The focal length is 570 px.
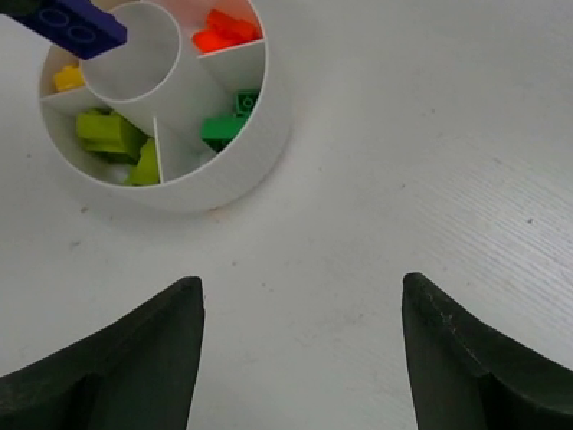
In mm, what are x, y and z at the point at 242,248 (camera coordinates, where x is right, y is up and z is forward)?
(-31, -24, 409)

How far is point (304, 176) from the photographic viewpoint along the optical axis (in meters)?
0.409

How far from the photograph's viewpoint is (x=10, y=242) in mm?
453

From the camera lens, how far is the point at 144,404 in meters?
0.101

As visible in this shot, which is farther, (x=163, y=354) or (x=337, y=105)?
(x=337, y=105)

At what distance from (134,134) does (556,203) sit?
11.08 inches

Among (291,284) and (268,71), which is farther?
(291,284)

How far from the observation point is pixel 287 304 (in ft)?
1.289

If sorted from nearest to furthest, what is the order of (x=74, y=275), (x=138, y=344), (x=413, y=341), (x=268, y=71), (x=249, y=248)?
1. (x=138, y=344)
2. (x=413, y=341)
3. (x=268, y=71)
4. (x=249, y=248)
5. (x=74, y=275)

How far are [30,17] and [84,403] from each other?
25.2 cm

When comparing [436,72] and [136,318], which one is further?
[436,72]

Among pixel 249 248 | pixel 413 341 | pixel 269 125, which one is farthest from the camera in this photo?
pixel 249 248

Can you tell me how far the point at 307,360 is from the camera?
1.252 ft

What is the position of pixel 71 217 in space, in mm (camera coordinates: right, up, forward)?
(-164, -2, 445)

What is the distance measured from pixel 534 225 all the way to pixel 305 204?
155mm

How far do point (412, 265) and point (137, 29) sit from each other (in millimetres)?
228

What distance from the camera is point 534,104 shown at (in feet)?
1.253

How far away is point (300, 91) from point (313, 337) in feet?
0.588

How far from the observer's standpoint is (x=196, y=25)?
41.6 centimetres

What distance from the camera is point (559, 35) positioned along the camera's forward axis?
38.8cm

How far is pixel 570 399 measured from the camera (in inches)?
2.61

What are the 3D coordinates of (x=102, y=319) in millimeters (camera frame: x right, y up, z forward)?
(-133, -76, 421)

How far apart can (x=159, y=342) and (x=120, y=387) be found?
20mm
